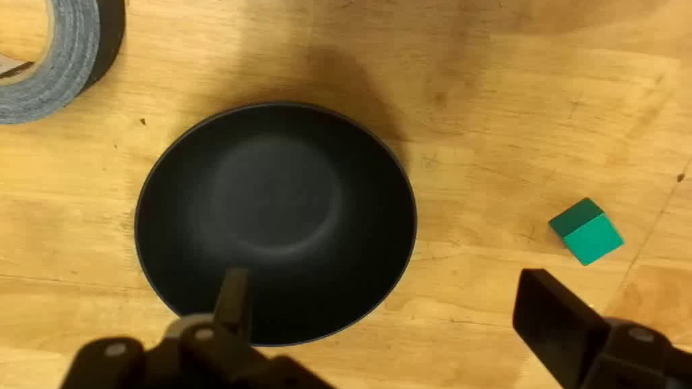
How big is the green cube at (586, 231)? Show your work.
True span ≈ 4.3 cm
Opposite edges: (569, 207), (603, 256)
Span in pixels = sqrt((603 - 569)^2 + (256 - 207)^2) = 60 px
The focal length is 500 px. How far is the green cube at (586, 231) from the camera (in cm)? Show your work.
Distance from the camera = focal length * true span / span in pixels = 500 * 4.3 / 60 = 35.8 cm
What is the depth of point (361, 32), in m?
0.31
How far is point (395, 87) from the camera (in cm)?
32.8
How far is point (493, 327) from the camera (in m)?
0.43
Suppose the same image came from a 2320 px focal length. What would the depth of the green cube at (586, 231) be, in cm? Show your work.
Distance from the camera = focal length * true span / span in pixels = 2320 * 4.3 / 60 = 166.3 cm
